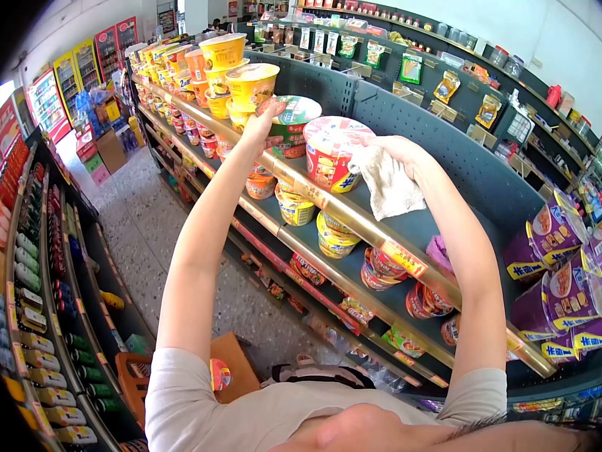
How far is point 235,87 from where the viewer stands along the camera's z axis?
1.565 feet

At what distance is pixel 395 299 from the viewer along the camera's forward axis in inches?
24.37

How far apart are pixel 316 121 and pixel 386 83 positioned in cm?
168.9

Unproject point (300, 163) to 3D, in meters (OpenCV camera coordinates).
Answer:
(-0.003, -0.141, 0.511)

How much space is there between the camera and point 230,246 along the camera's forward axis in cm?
165.6

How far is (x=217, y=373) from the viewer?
2.295 feet

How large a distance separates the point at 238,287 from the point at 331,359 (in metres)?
0.790

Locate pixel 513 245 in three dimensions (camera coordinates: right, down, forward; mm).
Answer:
(489, 44, 366)

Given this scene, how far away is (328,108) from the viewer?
0.668 metres

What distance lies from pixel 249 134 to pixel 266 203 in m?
0.457

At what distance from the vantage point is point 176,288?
0.250 m

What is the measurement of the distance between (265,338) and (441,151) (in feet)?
4.504

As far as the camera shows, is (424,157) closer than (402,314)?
Yes

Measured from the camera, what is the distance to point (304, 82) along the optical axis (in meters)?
0.656

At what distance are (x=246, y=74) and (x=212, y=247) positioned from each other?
1.393ft

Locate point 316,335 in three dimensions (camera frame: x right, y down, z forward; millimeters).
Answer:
(83, 657, 1278)

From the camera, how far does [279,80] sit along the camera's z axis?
739 mm

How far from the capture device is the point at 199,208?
1.048ft

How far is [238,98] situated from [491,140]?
71.6cm
